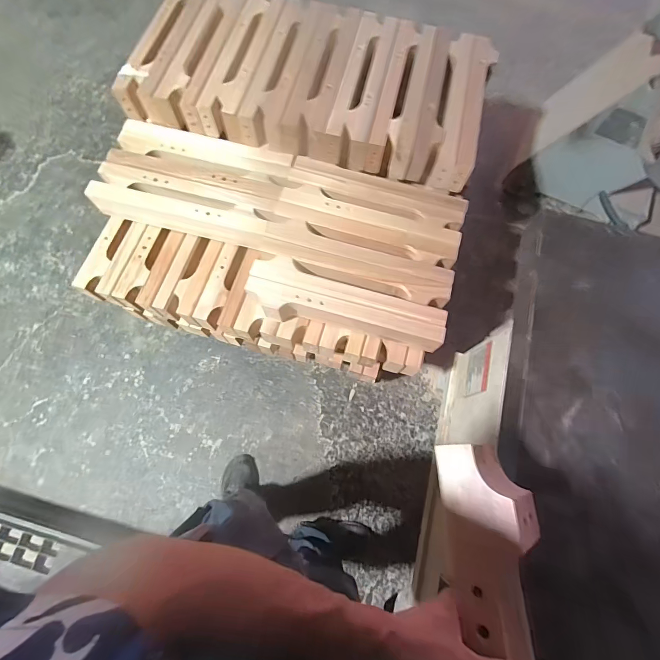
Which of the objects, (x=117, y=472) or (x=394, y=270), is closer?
(x=394, y=270)

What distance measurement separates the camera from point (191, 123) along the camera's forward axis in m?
0.996

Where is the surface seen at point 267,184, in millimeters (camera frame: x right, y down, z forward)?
(-179, -413, 993)

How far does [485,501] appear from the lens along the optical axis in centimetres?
35.1

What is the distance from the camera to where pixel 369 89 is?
99.6cm

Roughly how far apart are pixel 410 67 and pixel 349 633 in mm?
1297

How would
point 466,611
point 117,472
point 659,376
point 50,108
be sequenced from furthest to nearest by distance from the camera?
point 50,108 → point 117,472 → point 659,376 → point 466,611

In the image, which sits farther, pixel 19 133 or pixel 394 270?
pixel 19 133

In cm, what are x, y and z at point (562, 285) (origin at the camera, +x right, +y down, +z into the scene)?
(37.7, -7.2, 56.6)

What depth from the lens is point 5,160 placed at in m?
1.608

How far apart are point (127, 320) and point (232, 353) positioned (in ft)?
1.479

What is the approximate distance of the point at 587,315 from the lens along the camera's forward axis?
547mm

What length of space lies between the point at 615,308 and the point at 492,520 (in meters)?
0.414

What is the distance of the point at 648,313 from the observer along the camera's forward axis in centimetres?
54.3

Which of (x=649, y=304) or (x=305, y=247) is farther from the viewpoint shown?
(x=305, y=247)

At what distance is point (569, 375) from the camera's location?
0.526 meters

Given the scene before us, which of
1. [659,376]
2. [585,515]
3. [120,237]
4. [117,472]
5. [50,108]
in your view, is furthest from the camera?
[50,108]

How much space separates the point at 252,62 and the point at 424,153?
56.2 cm

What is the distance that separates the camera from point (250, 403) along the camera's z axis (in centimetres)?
131.4

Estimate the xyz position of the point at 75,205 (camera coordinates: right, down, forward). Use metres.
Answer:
(-1.128, -0.554, 1.546)

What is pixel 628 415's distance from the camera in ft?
1.624

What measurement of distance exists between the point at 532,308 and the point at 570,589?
0.375m

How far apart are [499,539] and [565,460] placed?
0.210 metres
